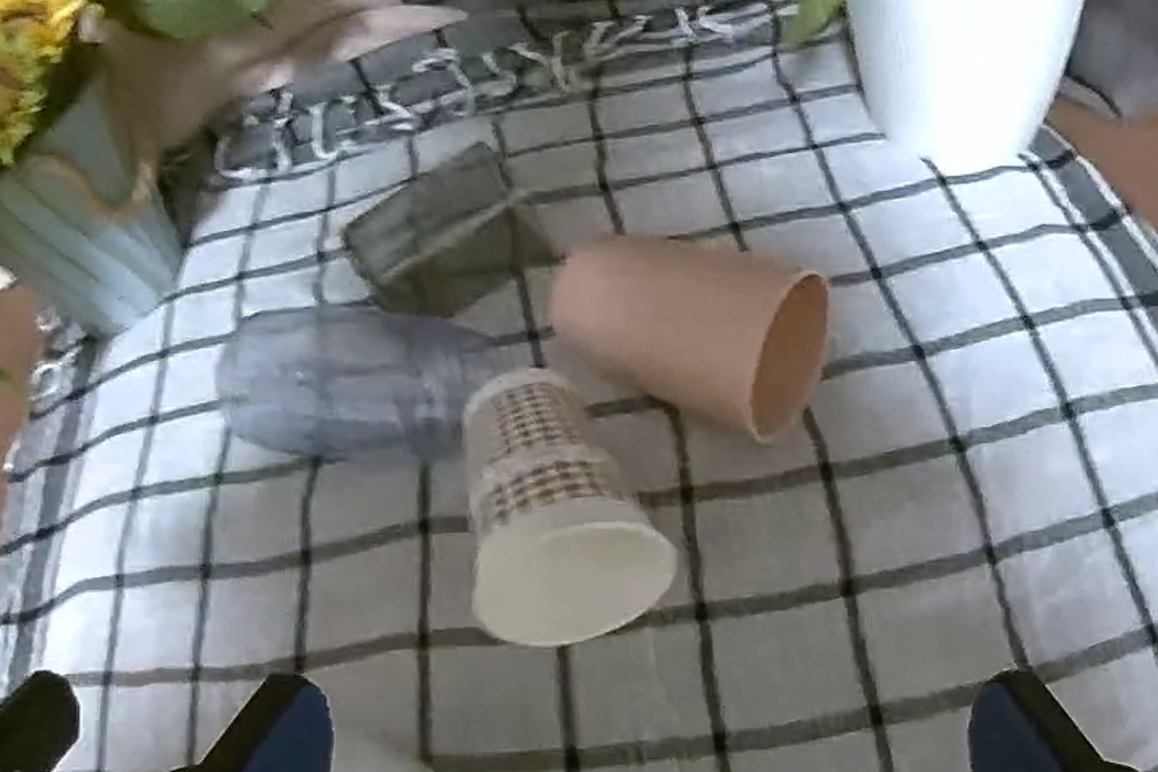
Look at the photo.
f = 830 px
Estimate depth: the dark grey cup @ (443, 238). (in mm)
399 mm from the camera.

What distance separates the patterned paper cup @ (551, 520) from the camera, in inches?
Roughly 10.8 in from the viewpoint.

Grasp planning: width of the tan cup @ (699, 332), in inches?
It's about 2.7 in across.

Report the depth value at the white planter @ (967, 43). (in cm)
About 36.1 cm.

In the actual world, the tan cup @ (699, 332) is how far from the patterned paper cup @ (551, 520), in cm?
Looks like 9.8 cm.

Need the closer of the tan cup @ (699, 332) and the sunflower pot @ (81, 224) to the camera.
The tan cup is closer.

